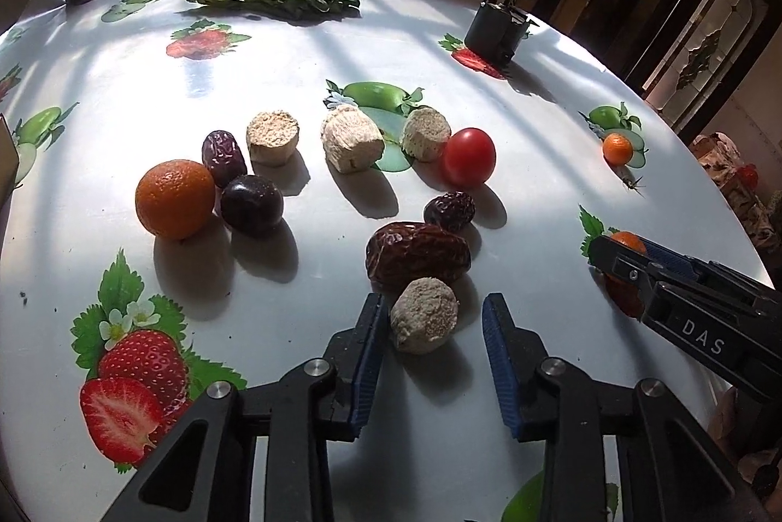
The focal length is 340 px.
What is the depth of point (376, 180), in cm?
16.9
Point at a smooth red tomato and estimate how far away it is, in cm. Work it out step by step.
Position in the image: (469, 152)
Opposite edges: (444, 149), (495, 166)
Size in the image = √((495 - 444)² + (166 - 149)²) = 54 px
Actual size ≈ 2.9 cm
Distance = focal length · actual size / size in the image = 340 · 2.9 / 54 = 18.3 cm
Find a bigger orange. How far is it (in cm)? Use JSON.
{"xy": [174, 197], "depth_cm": 9.5}
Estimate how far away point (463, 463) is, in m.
0.10
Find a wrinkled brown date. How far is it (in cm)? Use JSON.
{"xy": [405, 251], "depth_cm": 12.2}
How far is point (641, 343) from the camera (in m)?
0.16
